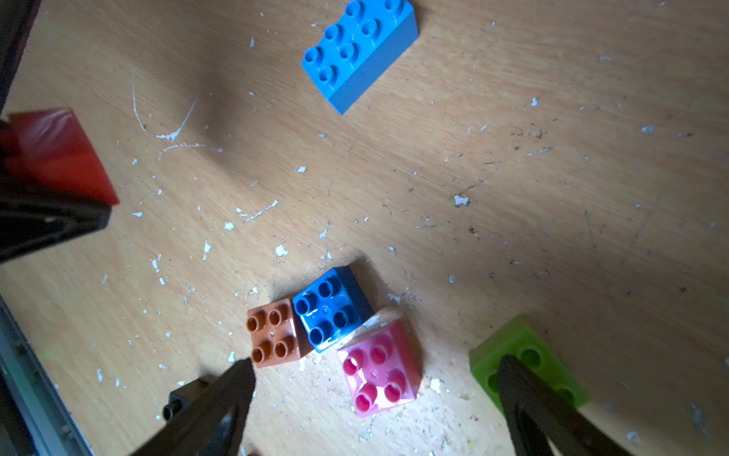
(1) Distance of the small red lego brick located at (381,369) from the lens?
a. 215 millimetres
b. 123 millimetres
Solution: b
(2) What's farther from the viewpoint: the green brick located at (515,339) or the small blue brick located at (373,34)?
a. the green brick
b. the small blue brick
Solution: b
(3) How wide does the small red lego brick located at (381,369) measure?
a. 35 millimetres
b. 73 millimetres
Solution: a
